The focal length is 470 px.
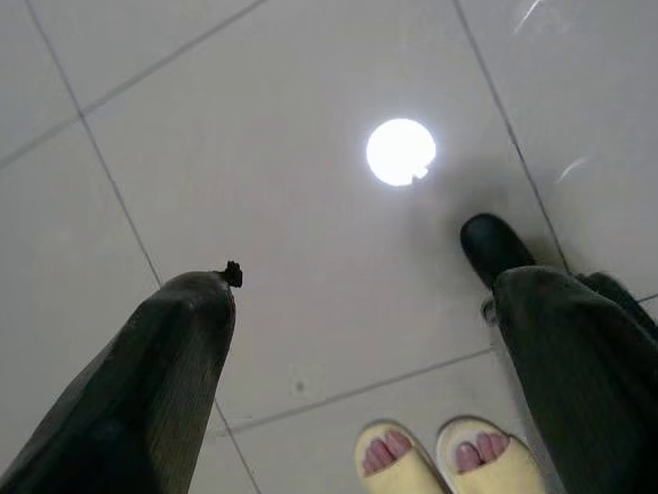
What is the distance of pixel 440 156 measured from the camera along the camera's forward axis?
654 millimetres

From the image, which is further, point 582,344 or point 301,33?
point 301,33

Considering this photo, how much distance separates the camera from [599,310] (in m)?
0.073

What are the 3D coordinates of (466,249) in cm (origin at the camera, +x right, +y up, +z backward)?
(19.3, -0.4, -65.4)

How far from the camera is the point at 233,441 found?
0.835 meters

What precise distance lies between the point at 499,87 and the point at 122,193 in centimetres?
62.6

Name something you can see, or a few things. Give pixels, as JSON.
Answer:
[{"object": "round lamp glare", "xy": [401, 150]}]

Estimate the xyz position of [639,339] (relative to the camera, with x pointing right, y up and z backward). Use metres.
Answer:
(0.044, -0.013, -0.066)

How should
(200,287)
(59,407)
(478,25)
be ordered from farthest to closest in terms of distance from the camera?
(478,25)
(200,287)
(59,407)

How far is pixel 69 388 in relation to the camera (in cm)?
6.5

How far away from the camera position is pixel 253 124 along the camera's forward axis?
2.324ft

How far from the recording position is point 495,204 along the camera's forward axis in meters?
0.650

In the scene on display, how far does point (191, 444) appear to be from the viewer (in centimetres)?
7.9

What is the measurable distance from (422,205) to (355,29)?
0.266 m

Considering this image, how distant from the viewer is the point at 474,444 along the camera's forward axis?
0.691 m

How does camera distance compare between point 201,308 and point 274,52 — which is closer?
point 201,308

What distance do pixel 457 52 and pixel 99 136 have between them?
1.960 feet

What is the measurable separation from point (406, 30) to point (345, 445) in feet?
2.107
